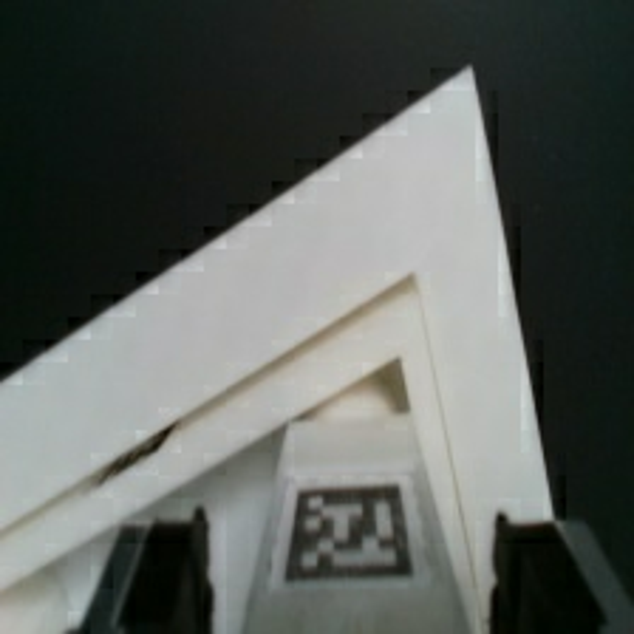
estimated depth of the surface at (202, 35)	126 millimeters
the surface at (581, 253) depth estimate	124 millimeters
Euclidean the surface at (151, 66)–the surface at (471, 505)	108 millimeters
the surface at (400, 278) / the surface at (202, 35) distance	70 millimeters
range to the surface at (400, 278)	99 millimeters
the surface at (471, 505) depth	103 millimeters
